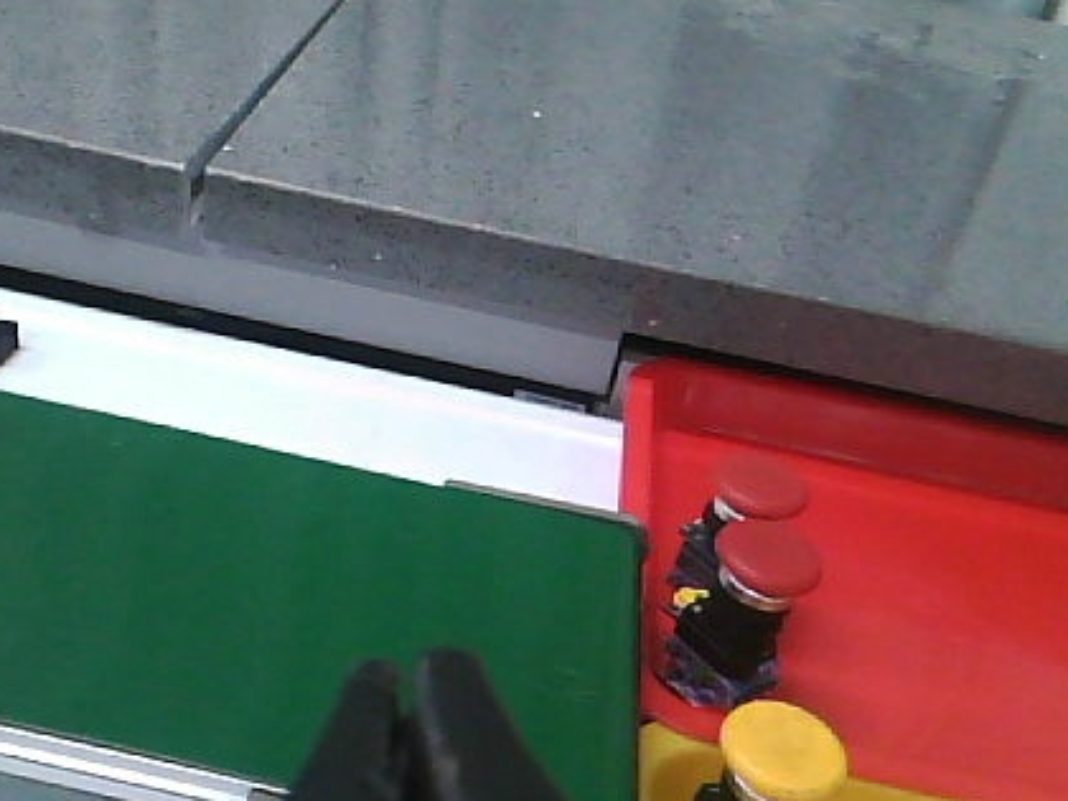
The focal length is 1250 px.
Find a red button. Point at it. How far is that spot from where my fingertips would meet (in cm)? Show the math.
Where the fingertips would meet: at (436, 756), depth ≈ 11.7 cm
Red button: at (771, 558), depth ≈ 44.5 cm
Ahead = object depth − fingertip depth = 44.5 − 11.7 = 32.8 cm
Right of the fingertips ≈ 12.7 cm
Down from the fingertips ≈ 1.9 cm
Distance = √(ahead² + right² + down²) = √(32.8² + 12.7² + 1.9²) = 35.2 cm
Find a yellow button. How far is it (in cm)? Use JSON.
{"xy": [781, 748], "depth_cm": 37.5}
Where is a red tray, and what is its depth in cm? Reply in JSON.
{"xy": [1008, 639], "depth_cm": 53.9}
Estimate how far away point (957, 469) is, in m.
0.622
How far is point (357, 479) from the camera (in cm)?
46.7
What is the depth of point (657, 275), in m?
0.590
